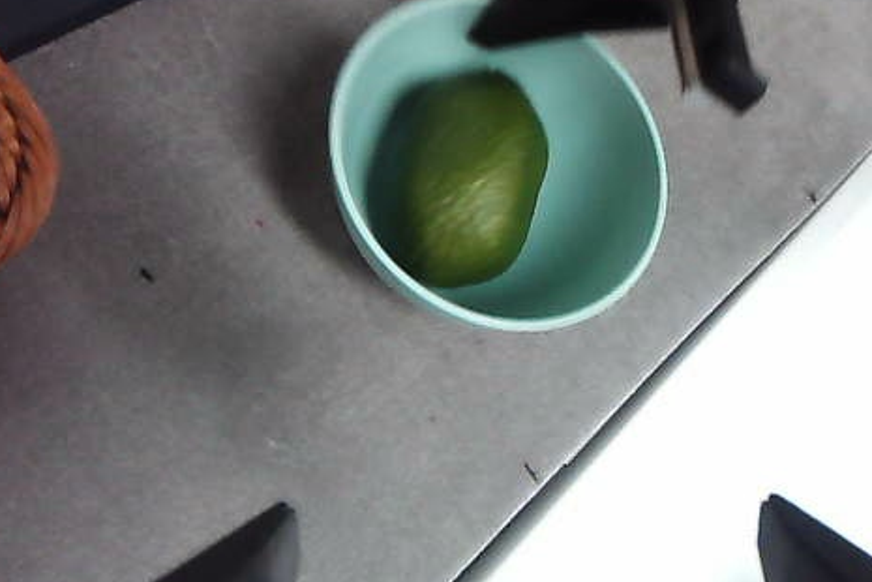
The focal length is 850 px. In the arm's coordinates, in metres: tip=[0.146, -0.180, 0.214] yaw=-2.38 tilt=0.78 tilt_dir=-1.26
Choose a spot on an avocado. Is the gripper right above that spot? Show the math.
Avocado: pixel (464, 177)
Going straight down, the gripper lands at: (310, 576)
Error right in the picture ~ 0.033 m
Error up in the picture ~ 0.132 m
Picture right, in the arm's axes = (cos(yaw), sin(yaw)) = (cos(-2.38), sin(-2.38)) = (-0.724, -0.690)
Picture up, in the arm's axes = (-sin(yaw), cos(yaw)) = (0.690, -0.724)
Move = error right * picture right + error up * picture up = 0.033 * (-0.724, -0.690) + 0.132 * (0.690, -0.724) = (0.067, -0.118) m
Goal = tip + move = (0.146, -0.180) + (0.067, -0.118) = (0.213, -0.298) m
Length of the move = sqrt(0.067**2 + (-0.118)**2) = 0.136 m
Lined up (within 0.02 m)? 0.136 >= 0.02, so no
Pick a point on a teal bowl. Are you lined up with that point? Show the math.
Teal bowl: pixel (621, 243)
Going straight down, the gripper lands at: (310, 576)
Error right in the picture ~ 0.100 m
Error up in the picture ~ 0.120 m
Picture right, in the arm's axes = (cos(yaw), sin(yaw)) = (cos(-2.38), sin(-2.38)) = (-0.724, -0.690)
Picture up, in the arm's axes = (-sin(yaw), cos(yaw)) = (0.690, -0.724)
Move = error right * picture right + error up * picture up = 0.100 * (-0.724, -0.690) + 0.120 * (0.690, -0.724) = (0.010, -0.156) m
Goal = tip + move = (0.146, -0.180) + (0.010, -0.156) = (0.156, -0.336) m
Length of the move = sqrt(0.010**2 + (-0.156)**2) = 0.156 m
Lined up (within 0.02 m)? 0.156 >= 0.02, so no
